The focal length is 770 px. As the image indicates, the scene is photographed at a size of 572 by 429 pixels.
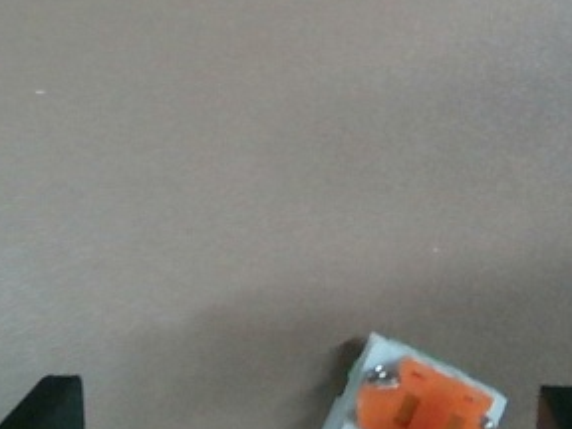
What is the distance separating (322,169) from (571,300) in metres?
0.079

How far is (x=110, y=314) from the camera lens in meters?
0.214

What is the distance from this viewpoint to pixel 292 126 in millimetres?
214

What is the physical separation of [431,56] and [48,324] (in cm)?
12.7

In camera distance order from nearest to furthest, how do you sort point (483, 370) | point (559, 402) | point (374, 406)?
point (559, 402)
point (374, 406)
point (483, 370)

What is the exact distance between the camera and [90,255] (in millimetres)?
214

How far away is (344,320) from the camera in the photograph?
0.213 meters

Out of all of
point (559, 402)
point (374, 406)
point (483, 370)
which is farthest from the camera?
point (483, 370)

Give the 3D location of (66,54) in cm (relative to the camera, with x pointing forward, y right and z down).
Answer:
(21.5, -6.0, -4.4)

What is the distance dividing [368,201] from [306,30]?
5.1 centimetres

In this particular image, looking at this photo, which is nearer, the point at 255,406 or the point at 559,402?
the point at 559,402

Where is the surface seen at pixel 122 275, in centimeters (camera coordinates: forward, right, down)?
(21.4, -4.3, 1.6)

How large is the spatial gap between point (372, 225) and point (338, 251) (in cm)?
1.2

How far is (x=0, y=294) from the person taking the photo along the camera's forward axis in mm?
214

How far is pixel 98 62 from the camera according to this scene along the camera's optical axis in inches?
8.46

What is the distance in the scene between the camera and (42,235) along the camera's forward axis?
215 millimetres

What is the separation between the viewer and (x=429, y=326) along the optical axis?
213mm

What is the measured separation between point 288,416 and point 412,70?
3.96 inches

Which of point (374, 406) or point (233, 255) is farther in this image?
point (233, 255)

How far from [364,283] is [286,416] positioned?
4.1 cm

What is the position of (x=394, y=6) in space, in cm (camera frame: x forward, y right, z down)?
(21.3, 3.1, -5.9)

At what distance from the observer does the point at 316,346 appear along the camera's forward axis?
0.700 feet

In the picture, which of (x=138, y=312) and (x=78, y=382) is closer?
(x=78, y=382)
